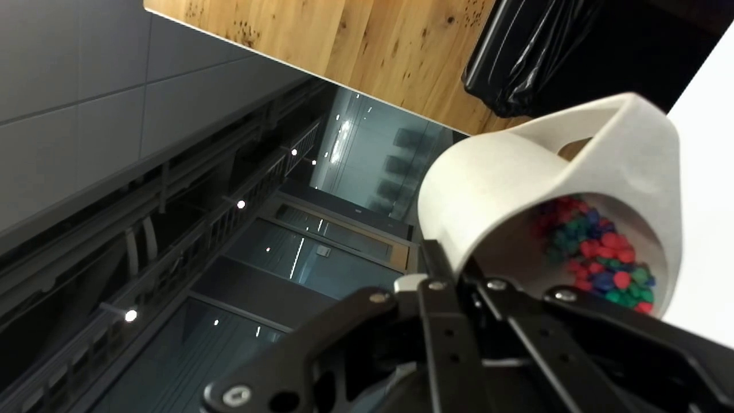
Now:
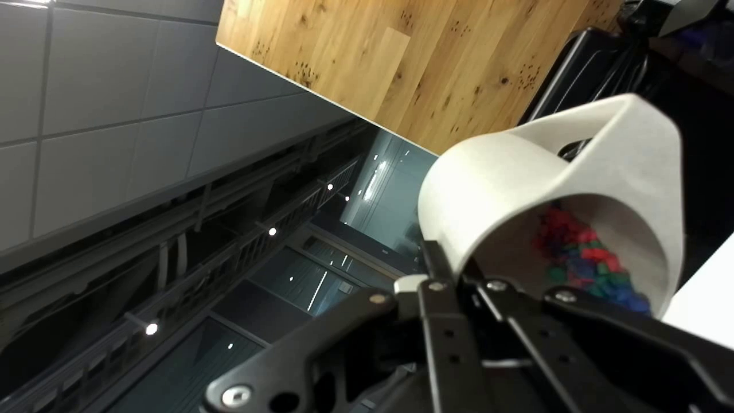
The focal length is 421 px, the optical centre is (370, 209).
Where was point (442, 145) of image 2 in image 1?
[397, 95]
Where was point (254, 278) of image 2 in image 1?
[230, 253]
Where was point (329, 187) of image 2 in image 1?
[293, 152]
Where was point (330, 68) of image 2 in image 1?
[271, 24]
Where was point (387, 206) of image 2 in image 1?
[356, 166]
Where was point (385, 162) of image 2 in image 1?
[348, 121]
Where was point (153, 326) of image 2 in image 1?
[132, 312]
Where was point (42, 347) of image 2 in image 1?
[19, 349]
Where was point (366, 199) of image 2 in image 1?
[333, 161]
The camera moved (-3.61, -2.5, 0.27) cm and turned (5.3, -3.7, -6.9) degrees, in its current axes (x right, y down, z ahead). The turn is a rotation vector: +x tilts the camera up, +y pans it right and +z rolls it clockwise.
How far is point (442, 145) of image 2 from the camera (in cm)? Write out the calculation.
Same point in image 1: (397, 95)
Lens distortion: small
With the camera's turn undone = (397, 95) rotated by (-5.3, 3.7, 6.9) degrees = (435, 141)
Shift in x = 435 - 442 = -7 px, too small to triangulate
Depth by eye ≈ 185.1 cm
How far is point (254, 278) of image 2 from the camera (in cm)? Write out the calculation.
Same point in image 1: (230, 253)
Lens distortion: small
With the camera's turn undone = (230, 253) rotated by (-5.3, 3.7, 6.9) degrees = (252, 276)
Shift in x = 252 - 254 = -2 px, too small to triangulate
Depth by eye ≈ 556.0 cm
